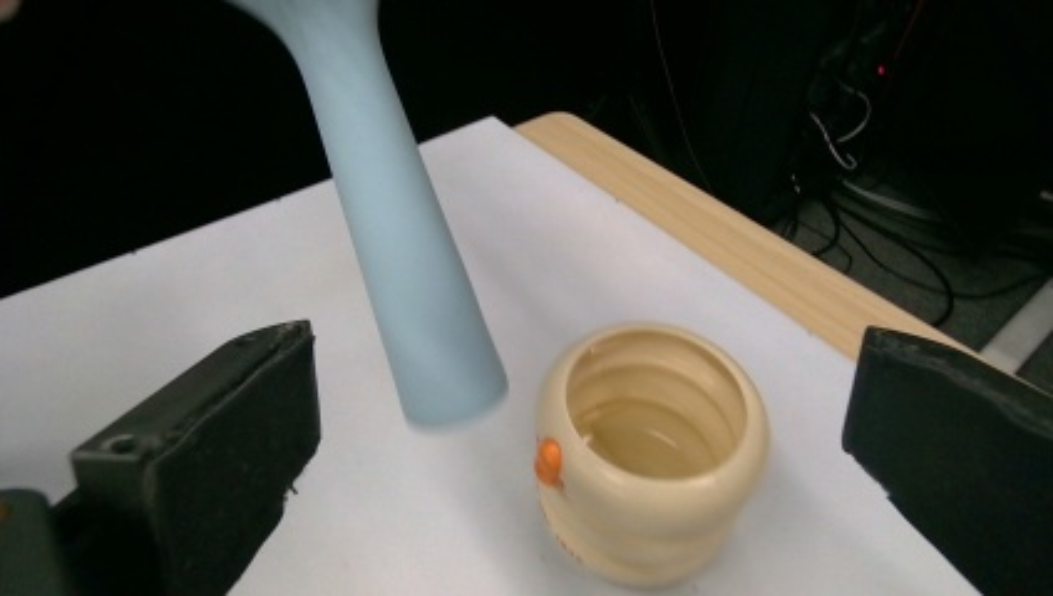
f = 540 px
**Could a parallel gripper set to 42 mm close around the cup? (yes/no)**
No.

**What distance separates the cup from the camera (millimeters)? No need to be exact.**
286

